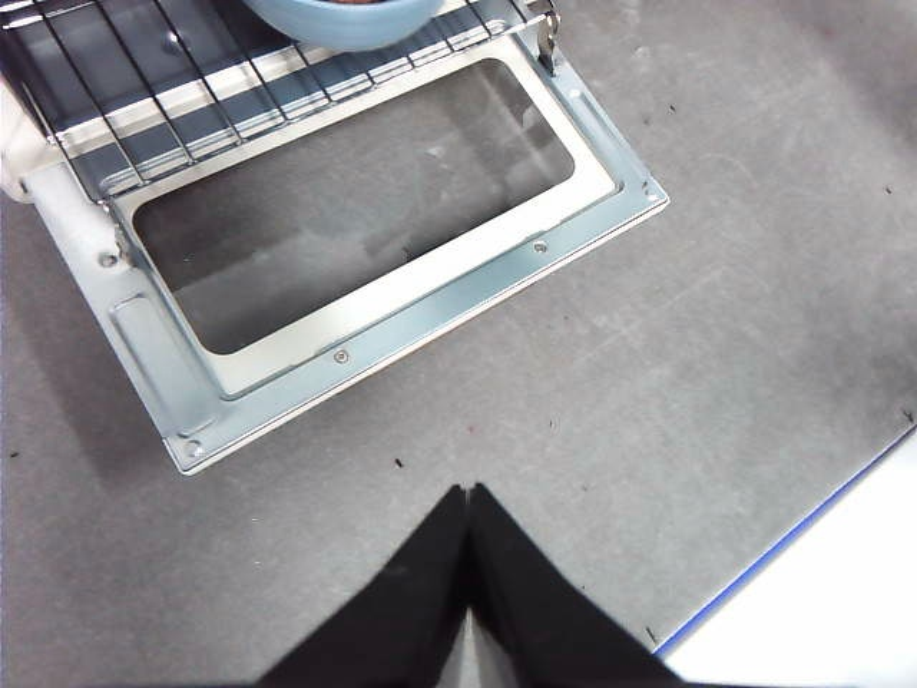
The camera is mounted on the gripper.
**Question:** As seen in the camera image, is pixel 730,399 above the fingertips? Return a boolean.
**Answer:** True

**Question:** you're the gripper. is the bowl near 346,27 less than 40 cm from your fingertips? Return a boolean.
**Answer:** True

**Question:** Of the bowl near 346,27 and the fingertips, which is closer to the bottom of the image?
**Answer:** The fingertips

